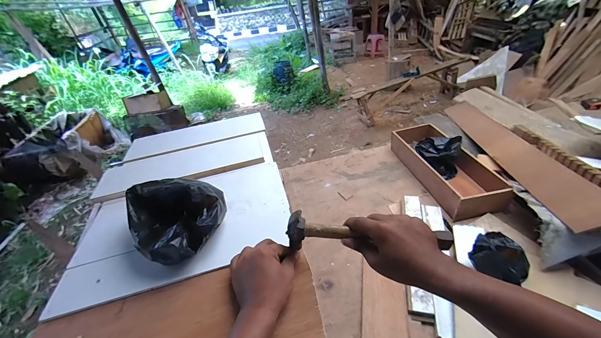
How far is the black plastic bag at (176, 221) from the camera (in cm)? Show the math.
Opposite edges: (126, 211), (226, 211)
Physical size ≈ 19.9 cm
Size in the image = 226 - 126 = 100 px
Focal length ≈ 260 px
Distance from the camera = focal length × physical size / size in the image = 260 × 19.9 / 100 = 51.7 cm
